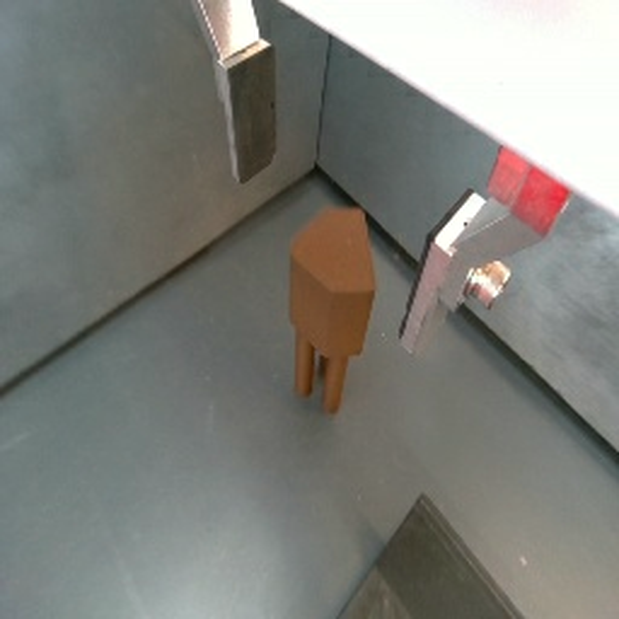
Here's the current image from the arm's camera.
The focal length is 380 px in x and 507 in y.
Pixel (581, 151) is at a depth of 6.2 cm.
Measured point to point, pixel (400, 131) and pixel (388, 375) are 14.8 cm apart.
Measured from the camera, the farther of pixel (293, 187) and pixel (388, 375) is pixel (293, 187).
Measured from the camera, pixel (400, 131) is 30.1 cm away.
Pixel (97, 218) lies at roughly 25.8 cm from the camera.
